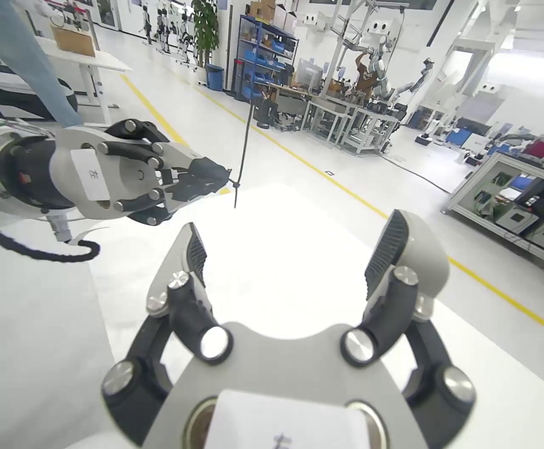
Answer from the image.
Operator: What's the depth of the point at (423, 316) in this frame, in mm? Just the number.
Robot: 69
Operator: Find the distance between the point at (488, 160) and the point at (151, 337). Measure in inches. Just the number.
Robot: 135.8
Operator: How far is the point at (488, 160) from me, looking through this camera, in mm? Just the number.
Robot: 2336
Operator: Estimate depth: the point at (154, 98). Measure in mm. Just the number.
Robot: 3136
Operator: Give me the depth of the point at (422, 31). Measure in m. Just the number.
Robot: 4.337
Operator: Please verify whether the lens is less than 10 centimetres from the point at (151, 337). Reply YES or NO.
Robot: YES
